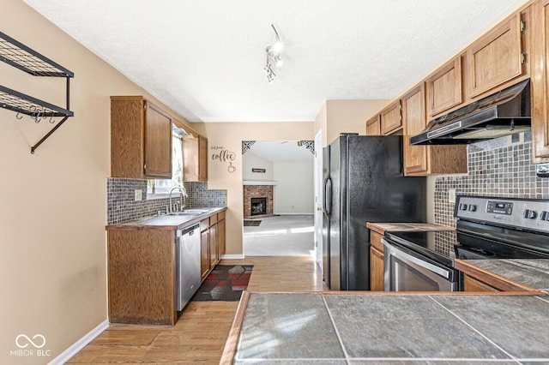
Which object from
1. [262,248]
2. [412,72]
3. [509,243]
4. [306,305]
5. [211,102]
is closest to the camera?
[306,305]

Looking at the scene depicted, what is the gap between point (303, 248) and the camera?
16.2ft

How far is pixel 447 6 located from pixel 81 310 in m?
3.29

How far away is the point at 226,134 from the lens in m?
4.50

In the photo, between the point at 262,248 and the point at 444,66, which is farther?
the point at 262,248

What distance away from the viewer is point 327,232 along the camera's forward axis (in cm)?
312

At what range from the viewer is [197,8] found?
5.38 ft

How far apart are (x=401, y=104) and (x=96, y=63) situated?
107 inches

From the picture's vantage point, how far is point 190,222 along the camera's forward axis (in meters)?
2.70

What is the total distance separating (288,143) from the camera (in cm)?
809

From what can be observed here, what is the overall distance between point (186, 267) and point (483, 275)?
7.73ft

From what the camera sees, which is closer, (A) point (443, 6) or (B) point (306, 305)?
(B) point (306, 305)

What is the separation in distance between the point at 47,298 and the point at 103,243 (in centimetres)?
61

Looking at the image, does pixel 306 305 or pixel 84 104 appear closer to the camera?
pixel 306 305

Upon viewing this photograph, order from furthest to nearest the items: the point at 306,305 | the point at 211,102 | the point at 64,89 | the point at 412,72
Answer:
the point at 211,102, the point at 412,72, the point at 64,89, the point at 306,305

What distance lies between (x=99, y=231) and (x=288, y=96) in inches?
95.9

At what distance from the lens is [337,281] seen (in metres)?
2.68

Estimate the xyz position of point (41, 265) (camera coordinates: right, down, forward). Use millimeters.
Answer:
(-1463, 520, 1667)

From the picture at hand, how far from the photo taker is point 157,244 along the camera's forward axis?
234 cm

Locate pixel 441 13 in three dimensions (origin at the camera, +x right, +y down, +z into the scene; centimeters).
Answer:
(108, -110, 171)

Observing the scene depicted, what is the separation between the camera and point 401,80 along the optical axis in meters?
2.83

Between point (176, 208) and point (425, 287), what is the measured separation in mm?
3258

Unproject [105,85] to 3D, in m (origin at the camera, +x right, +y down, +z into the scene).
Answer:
(-1.49, -0.85, 2.33)
